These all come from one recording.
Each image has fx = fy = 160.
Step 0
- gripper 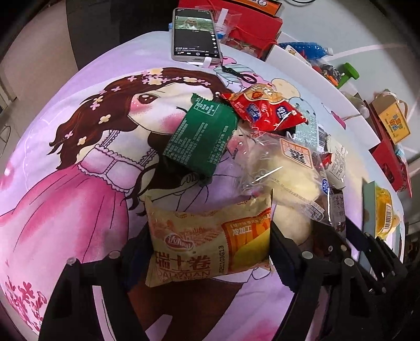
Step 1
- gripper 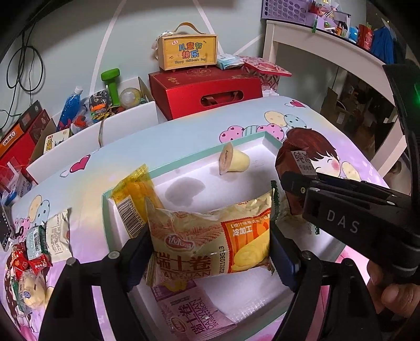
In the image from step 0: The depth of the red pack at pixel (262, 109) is 13.4 centimetres.
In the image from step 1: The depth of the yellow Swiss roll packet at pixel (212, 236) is 8.9 centimetres.
